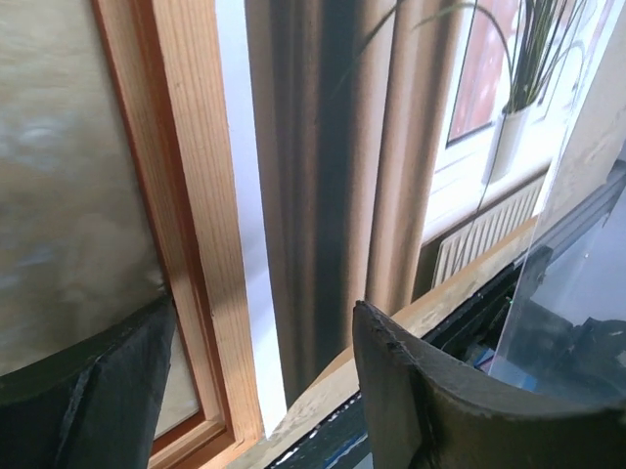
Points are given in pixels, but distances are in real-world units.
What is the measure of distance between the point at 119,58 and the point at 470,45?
15.5cm

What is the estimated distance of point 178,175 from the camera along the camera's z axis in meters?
0.12

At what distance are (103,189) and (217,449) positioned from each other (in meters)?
0.14

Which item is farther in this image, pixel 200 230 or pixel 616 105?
pixel 616 105

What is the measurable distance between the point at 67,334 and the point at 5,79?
7.5cm

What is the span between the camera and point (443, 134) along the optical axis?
211mm

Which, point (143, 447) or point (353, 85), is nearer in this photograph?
point (143, 447)

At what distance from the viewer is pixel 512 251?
1.276ft

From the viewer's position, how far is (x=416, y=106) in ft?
0.61

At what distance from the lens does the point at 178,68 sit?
0.11 m

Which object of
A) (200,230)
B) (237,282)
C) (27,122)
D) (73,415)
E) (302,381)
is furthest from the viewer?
(302,381)

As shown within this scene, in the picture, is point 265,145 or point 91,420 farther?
point 265,145

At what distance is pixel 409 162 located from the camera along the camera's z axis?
7.97 inches

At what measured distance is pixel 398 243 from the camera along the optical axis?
0.756ft

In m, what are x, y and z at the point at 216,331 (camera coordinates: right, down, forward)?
(-0.038, 0.038, 0.161)

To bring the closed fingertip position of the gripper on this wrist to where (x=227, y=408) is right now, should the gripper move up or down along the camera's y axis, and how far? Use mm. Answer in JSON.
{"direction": "down", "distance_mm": 54}

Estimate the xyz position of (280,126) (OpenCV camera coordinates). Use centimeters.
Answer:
(-1.1, -3.6, 13.9)

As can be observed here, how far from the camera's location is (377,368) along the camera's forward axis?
0.366 ft

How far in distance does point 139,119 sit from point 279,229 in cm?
6.8

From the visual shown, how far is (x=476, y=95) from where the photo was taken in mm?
216

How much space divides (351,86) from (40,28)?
10.0 cm

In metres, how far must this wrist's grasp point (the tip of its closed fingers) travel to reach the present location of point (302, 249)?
0.04

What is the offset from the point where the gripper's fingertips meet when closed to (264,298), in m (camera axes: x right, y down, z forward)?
(-0.003, 0.001, 0.026)

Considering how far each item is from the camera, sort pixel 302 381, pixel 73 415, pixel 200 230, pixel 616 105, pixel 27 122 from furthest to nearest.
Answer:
pixel 616 105 > pixel 302 381 > pixel 200 230 > pixel 27 122 > pixel 73 415

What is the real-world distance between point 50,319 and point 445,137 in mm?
187

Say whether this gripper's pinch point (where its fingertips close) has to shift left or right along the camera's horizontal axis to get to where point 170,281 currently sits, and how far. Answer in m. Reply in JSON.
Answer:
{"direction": "left", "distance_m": 0.031}

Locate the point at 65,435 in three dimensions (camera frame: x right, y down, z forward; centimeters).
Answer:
(-4.2, 3.4, 6.8)
